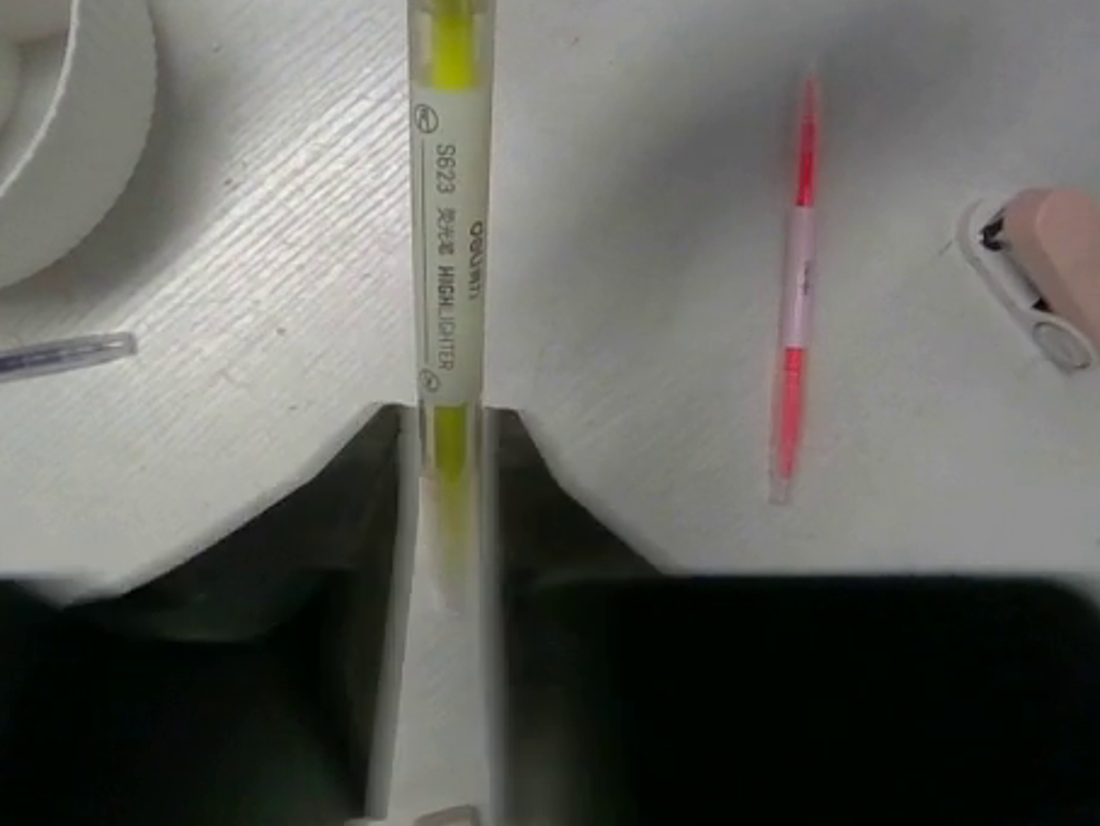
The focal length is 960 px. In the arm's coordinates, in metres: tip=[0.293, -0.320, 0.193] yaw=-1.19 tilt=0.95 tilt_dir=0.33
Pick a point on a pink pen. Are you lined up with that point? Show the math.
Pink pen: at (786, 420)
Where the gripper would land if it went straight down: (446, 428)
Offset right in the image ≈ 0.123 m
Offset up in the image ≈ -0.006 m
Image right, in the arm's axes = (cos(yaw), sin(yaw)) = (cos(-1.19), sin(-1.19)) = (0.372, -0.928)
Image up, in the arm's axes = (-sin(yaw), cos(yaw)) = (0.928, 0.372)
Move = offset right × image right + offset up × image up = 0.123 × (0.372, -0.928) + (-0.006) × (0.928, 0.372) = (0.040, -0.116) m
Goal = tip + move = (0.293, -0.320) + (0.040, -0.116) = (0.333, -0.436) m
Length of the move = √(0.040² + (-0.116)²) = 0.123 m
Lined up (within 0.02 m)? 0.123 ≥ 0.02, so no
